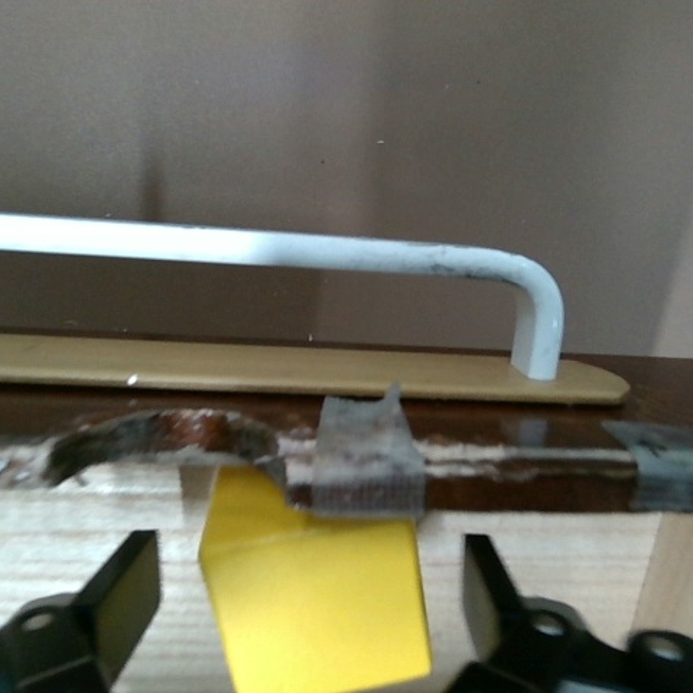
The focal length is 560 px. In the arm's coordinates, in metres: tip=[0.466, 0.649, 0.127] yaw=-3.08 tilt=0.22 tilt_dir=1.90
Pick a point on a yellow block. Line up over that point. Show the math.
Yellow block: at (315, 598)
Going straight down, the gripper lands at: (316, 552)
Gap right in the image: about -0.001 m
Gap up in the image: about 0.004 m
Image right, in the arm's axes = (cos(yaw), sin(yaw)) = (cos(-3.08), sin(-3.08)) = (-0.998, -0.062)
Image up, in the arm's axes = (-sin(yaw), cos(yaw)) = (0.062, -0.998)
Move = gap right * image right + gap up * image up = -0.001 * (-0.998, -0.062) + 0.004 * (0.062, -0.998) = (0.001, -0.004) m
Goal = tip + move = (0.466, 0.649) + (0.001, -0.004) = (0.467, 0.645) m
Distance to move = sqrt(0.001^2 + (-0.004)^2) = 0.004 m
Already lined up (within 0.02 m)? 0.004 < 0.02, so yes
